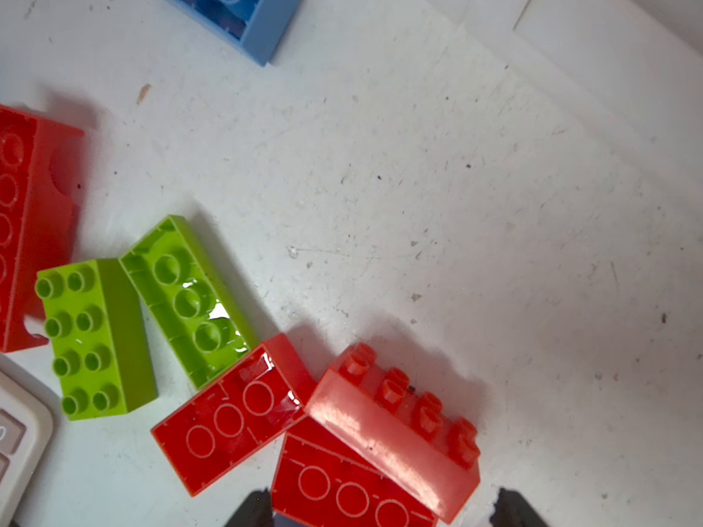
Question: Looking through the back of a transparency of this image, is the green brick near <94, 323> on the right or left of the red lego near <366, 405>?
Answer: right

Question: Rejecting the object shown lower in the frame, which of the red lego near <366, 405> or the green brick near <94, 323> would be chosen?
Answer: the green brick

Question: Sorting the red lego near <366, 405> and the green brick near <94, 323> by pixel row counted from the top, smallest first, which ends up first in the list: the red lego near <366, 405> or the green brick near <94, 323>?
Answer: the green brick

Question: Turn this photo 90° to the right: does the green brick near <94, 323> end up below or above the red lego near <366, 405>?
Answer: above

